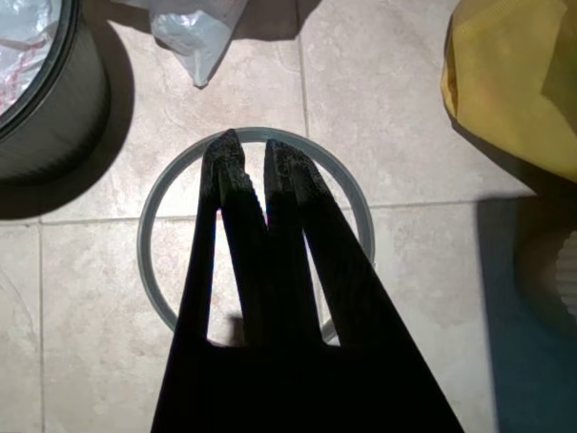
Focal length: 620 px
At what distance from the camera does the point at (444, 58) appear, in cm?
I'd say 68.5 centimetres.

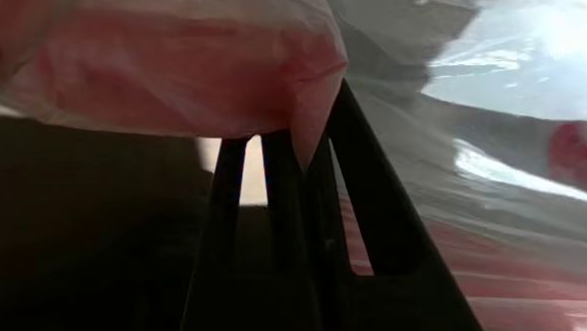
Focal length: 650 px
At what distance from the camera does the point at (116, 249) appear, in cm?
I'd say 59.2 centimetres.

